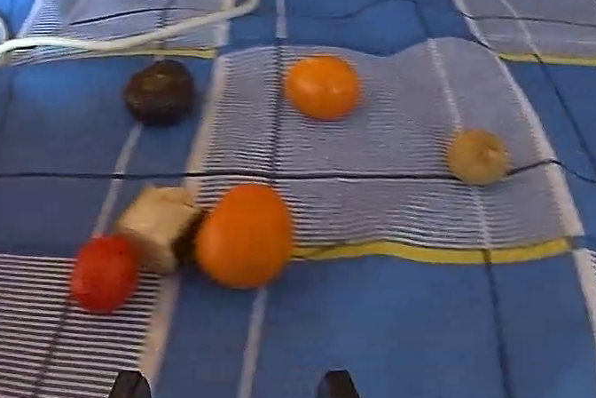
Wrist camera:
Input: Which way does the orange at pixel 246,234 slide in the picture if it's pulled toward the tomato at pixel 103,274, left or right?
Output: left
Input: If I exchange the positions of the tomato at pixel 103,274 and the orange at pixel 246,234, which way does the tomato at pixel 103,274 travel in this photo, left or right?
Output: right
